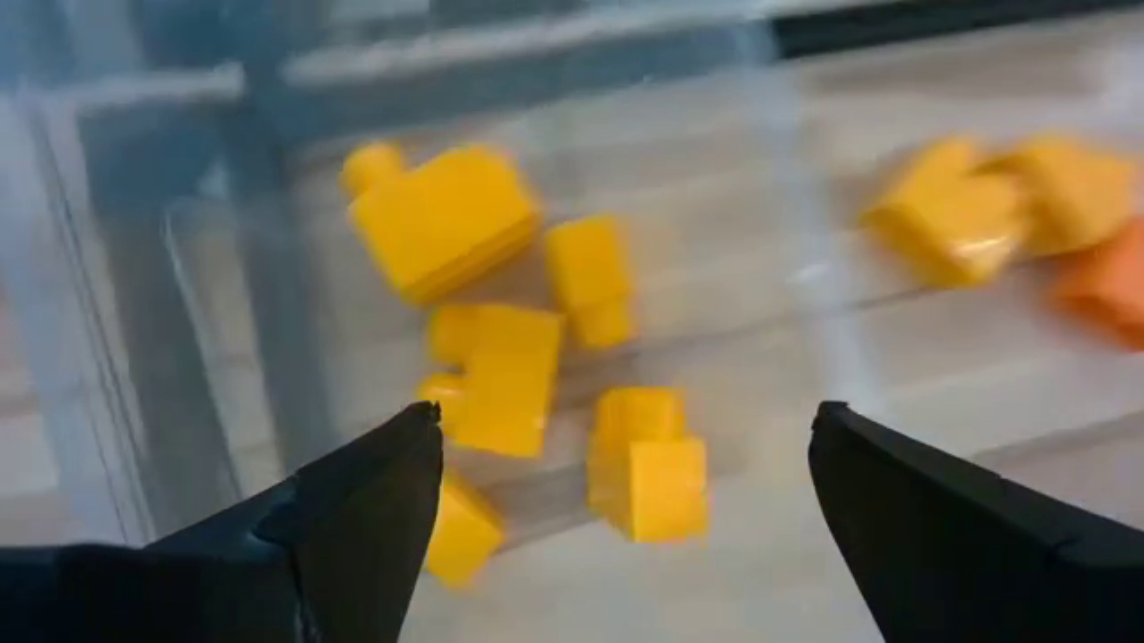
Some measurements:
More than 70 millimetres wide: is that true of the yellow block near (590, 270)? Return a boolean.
False
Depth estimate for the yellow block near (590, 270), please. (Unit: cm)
About 25.8 centimetres from the camera.
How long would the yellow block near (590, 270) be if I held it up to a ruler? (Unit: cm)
Around 5.8 centimetres long.
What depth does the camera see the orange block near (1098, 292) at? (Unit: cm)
I'd estimate 29.1 centimetres.
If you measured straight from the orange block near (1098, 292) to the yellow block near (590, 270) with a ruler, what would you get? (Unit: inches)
Best guess: 10.3 inches.
